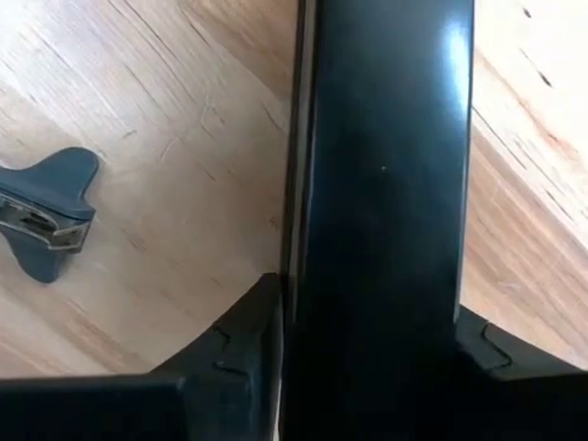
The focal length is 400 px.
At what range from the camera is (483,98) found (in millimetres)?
110

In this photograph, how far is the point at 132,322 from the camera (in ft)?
0.366

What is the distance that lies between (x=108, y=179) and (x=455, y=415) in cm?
9.7

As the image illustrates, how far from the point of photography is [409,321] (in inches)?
2.60

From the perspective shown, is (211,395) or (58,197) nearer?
(211,395)

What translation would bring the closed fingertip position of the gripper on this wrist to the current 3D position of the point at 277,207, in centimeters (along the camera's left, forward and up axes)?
(1.8, 0.1, 2.2)

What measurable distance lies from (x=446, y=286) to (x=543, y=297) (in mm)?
76

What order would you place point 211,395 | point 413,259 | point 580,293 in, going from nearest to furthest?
point 211,395, point 413,259, point 580,293

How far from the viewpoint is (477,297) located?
118 mm

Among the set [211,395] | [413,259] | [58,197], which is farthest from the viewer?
[58,197]

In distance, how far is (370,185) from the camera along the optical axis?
0.216 ft

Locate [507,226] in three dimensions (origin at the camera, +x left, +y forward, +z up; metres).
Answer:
(-0.063, 0.116, -0.002)

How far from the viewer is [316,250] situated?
6.5cm

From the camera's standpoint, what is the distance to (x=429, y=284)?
0.216 ft

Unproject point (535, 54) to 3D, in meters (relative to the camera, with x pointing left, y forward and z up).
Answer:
(-0.068, 0.110, 0.047)

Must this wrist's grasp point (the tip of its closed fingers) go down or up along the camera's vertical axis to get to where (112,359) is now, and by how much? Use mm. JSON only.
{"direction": "down", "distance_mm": 20}

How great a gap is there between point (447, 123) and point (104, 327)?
0.332ft

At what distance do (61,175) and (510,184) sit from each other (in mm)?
123

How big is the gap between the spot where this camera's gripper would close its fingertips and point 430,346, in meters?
0.044

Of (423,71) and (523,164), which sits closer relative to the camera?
(423,71)

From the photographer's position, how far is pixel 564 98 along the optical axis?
0.112 meters

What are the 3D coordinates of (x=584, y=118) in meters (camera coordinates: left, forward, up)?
(-0.085, 0.113, 0.030)

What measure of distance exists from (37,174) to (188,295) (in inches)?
1.95

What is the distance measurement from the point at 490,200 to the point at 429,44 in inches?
2.52

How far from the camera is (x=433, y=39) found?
66 millimetres

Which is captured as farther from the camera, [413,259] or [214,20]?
[214,20]

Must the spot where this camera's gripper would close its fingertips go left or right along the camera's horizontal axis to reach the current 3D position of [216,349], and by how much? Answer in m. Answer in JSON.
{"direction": "left", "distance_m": 0.026}
